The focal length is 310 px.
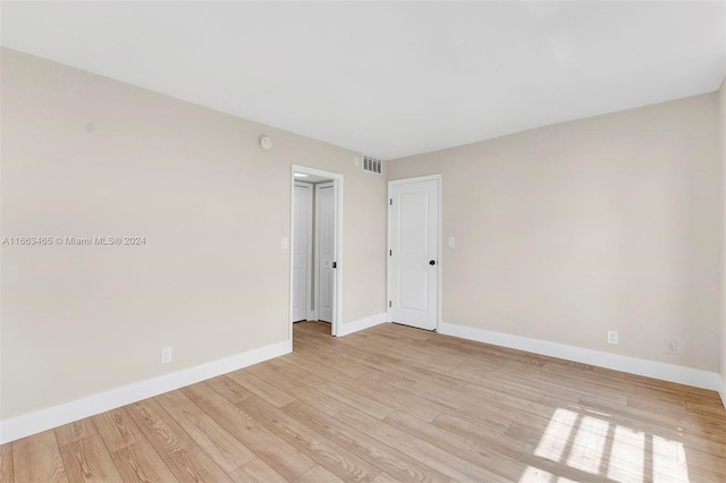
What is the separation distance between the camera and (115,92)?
7.99ft

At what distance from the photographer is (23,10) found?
1731mm

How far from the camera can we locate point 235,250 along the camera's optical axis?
125 inches

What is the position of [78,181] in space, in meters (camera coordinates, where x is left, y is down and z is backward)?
(2.12, -0.44, -2.28)

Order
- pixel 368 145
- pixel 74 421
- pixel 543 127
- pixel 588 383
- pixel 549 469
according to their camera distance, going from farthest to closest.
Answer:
pixel 368 145 > pixel 543 127 > pixel 588 383 > pixel 74 421 > pixel 549 469

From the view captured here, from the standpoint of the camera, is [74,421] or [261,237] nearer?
[74,421]

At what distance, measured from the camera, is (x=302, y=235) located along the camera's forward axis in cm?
508

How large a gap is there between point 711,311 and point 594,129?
1948mm

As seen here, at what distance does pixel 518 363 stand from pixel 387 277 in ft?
7.39

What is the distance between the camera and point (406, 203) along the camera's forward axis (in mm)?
4805

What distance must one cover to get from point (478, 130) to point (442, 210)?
3.84ft

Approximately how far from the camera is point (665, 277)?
285cm

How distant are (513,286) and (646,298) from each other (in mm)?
1197

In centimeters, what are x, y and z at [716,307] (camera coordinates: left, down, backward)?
(-304, 57, -263)

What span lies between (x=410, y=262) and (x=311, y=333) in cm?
182

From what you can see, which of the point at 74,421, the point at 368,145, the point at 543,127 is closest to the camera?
the point at 74,421

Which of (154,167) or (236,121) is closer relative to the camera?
(154,167)

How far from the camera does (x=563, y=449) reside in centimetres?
194

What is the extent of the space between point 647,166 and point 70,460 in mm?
5045

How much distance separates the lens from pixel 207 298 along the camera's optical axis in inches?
116

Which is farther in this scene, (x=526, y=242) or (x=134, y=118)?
(x=526, y=242)

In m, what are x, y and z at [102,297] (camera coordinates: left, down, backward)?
(2.01, 0.43, -2.37)

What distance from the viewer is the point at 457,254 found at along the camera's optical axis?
14.0 ft
